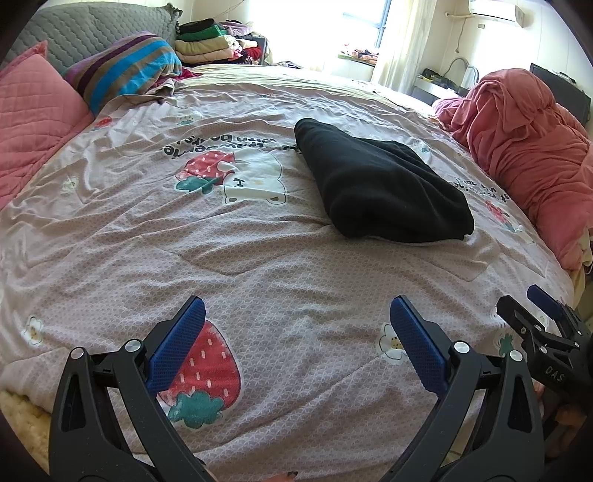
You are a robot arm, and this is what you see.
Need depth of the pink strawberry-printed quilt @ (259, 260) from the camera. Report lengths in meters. Approximately 0.182 m.
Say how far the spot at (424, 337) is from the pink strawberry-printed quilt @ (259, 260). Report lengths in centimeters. Approximately 13.6 cm.
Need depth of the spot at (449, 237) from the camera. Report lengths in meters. Approximately 0.233 m.
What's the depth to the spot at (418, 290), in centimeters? Approximately 18.5 cm.
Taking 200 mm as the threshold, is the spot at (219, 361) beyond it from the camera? No.
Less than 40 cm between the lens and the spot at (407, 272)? Yes.
